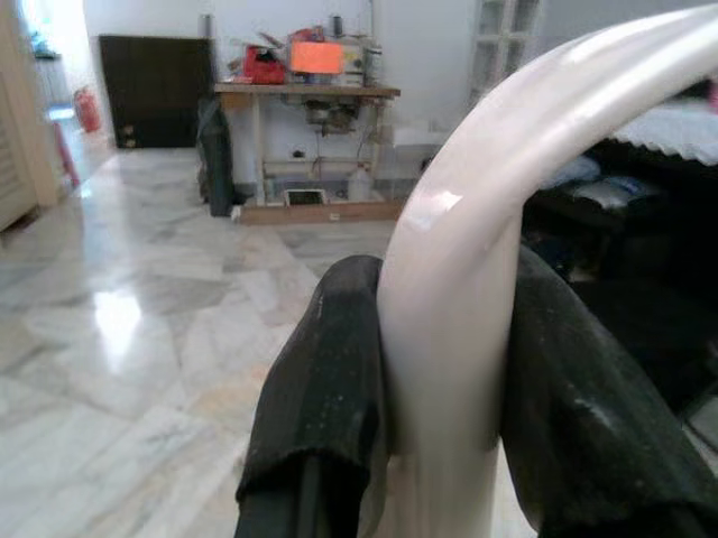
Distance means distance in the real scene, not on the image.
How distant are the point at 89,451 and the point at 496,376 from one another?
1226 mm

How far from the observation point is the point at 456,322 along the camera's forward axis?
64mm

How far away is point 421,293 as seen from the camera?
63 mm

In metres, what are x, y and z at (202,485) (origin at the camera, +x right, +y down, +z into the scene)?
(-0.337, 0.477, 0.960)

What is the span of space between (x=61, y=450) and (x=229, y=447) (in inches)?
14.87

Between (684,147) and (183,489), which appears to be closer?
(183,489)

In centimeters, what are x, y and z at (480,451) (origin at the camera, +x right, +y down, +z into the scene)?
(2.0, 3.1, 7.5)

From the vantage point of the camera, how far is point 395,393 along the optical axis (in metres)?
0.071

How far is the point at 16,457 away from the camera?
1.007 metres

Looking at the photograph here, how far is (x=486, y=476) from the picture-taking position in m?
0.081

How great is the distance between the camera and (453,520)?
0.264 ft

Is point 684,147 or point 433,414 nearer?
point 433,414

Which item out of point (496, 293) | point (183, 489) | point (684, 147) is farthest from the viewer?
point (684, 147)

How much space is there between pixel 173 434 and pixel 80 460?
0.636 feet

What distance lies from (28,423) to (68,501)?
11.54 inches

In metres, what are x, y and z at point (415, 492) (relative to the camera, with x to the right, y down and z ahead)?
(0.009, 0.039, 0.076)

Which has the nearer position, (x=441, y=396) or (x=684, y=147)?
(x=441, y=396)

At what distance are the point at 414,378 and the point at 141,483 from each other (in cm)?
110.5

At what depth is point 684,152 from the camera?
1287 mm

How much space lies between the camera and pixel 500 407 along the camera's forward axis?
71 mm

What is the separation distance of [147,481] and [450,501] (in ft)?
3.582

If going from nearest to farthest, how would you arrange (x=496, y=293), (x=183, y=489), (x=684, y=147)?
(x=496, y=293)
(x=183, y=489)
(x=684, y=147)

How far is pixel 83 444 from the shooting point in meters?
1.044
